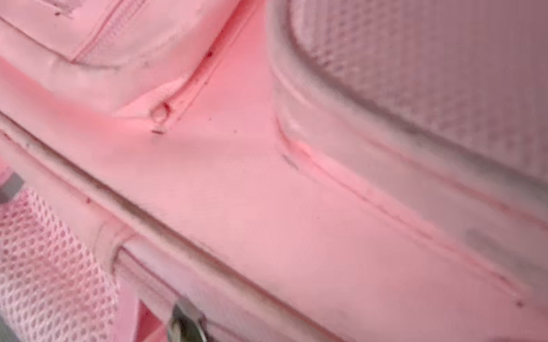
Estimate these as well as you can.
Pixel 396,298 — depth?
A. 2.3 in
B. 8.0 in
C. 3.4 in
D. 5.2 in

C

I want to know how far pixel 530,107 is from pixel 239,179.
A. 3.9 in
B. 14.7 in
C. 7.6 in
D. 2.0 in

D

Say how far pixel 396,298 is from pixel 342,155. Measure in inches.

1.0 in

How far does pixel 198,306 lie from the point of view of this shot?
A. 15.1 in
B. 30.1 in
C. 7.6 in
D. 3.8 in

D

